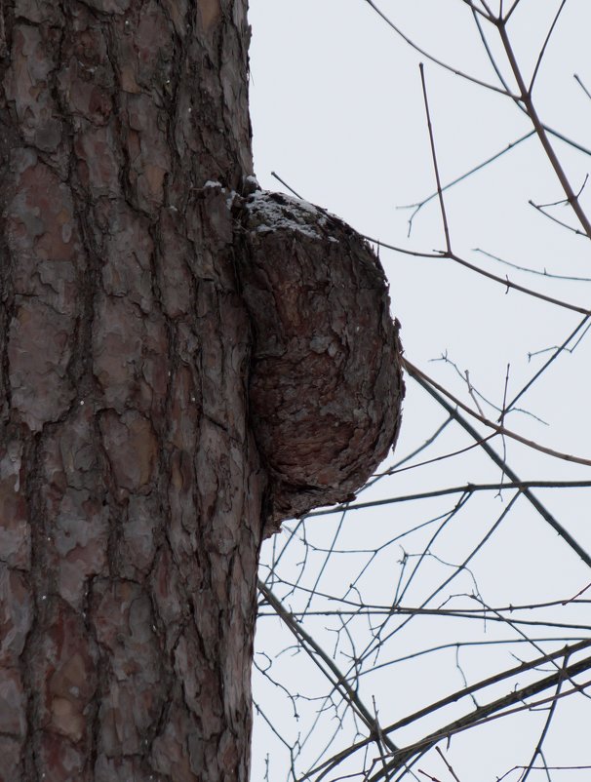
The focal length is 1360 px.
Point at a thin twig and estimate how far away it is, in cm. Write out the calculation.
Location: (434, 156)
Endpoints: (420, 62), (450, 254)
Size in pixels = √((450 − 420)² + (254 − 62)²) = 194 px
True size ≈ 17.9 cm
Distance = focal length × true size / size in pixels = 1360 × 17.9 / 194 = 125.5 cm
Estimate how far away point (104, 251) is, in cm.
99.7
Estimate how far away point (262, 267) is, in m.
1.055
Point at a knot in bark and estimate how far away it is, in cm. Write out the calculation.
Location: (317, 354)
Endpoints: (302, 202), (332, 503)
Size in pixels = √((332 − 302)² + (503 − 202)²) = 302 px
True size ≈ 24.1 cm
Distance = focal length × true size / size in pixels = 1360 × 24.1 / 302 = 108.5 cm
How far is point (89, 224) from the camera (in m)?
0.997
